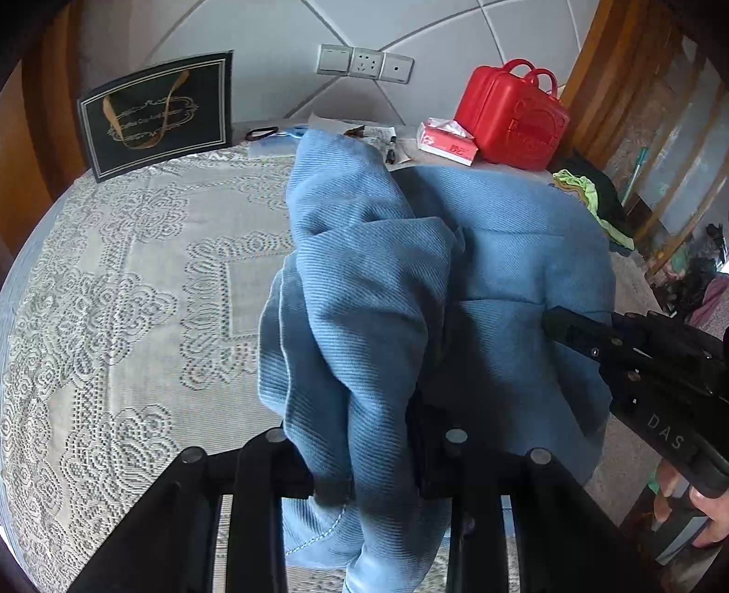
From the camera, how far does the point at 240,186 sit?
0.349 meters

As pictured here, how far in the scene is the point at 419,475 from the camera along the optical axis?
0.225 ft

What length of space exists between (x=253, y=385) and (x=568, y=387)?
8.39 inches

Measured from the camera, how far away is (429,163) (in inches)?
19.52

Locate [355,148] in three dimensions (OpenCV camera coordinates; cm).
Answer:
(-0.4, -6.4, 11.2)

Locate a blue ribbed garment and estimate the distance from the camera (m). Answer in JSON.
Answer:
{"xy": [365, 274], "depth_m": 0.089}

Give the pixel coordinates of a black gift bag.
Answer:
(157, 112)

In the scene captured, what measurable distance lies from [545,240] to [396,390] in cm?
10.7

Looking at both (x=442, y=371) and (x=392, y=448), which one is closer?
(x=392, y=448)

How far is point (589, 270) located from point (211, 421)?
0.880 ft

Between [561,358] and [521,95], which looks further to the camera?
[521,95]

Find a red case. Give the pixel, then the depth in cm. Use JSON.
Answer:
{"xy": [513, 117], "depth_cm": 46.7}

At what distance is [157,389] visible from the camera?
0.589ft

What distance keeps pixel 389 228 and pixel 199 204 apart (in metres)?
0.329

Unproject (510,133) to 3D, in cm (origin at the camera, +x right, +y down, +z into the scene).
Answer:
(32.7, -37.2, 50.4)

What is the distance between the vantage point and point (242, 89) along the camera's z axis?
521mm

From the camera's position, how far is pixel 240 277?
26.1 centimetres

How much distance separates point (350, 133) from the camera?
48.3 centimetres

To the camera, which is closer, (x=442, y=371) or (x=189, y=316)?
(x=442, y=371)

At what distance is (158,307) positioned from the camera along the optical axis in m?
0.222

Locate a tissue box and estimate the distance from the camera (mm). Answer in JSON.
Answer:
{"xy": [446, 142], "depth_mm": 499}
